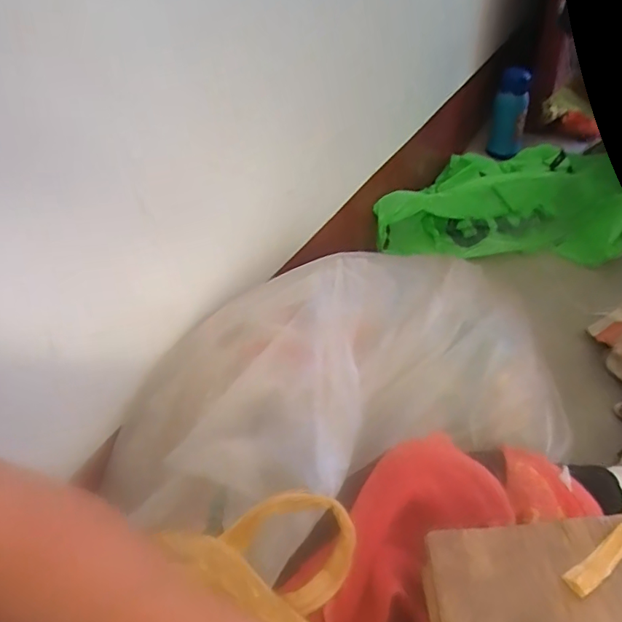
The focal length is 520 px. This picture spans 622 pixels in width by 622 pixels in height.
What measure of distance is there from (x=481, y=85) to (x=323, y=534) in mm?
1256

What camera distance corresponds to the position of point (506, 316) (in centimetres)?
62.2

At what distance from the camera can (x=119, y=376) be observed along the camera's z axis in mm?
554

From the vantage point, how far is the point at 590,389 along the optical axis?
79.9cm

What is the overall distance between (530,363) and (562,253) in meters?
0.534

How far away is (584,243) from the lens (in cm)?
100.6

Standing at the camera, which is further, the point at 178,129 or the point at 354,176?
the point at 354,176

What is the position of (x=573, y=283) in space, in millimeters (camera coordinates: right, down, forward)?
(482, -50, 962)

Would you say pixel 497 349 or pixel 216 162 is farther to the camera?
pixel 497 349

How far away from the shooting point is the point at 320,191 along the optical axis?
31.12 inches

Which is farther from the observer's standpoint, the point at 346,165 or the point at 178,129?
the point at 346,165

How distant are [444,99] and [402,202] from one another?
12.56 inches

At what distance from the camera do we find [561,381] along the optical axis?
2.606 feet

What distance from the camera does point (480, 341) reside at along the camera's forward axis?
582mm

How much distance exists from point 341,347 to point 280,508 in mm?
152

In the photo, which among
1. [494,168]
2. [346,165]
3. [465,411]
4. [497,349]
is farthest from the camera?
[494,168]

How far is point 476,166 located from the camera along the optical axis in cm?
104.7

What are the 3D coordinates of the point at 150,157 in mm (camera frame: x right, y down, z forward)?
(-134, -128, 437)

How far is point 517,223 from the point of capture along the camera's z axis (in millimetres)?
1061

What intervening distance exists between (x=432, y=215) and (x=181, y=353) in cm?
67.0

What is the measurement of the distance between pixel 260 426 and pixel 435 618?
0.178 meters

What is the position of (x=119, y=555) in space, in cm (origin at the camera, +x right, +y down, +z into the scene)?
(-8.6, 11.0, 23.5)

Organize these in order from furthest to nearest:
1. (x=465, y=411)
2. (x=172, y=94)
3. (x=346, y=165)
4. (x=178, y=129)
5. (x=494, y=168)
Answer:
(x=494, y=168) > (x=346, y=165) > (x=465, y=411) > (x=178, y=129) > (x=172, y=94)
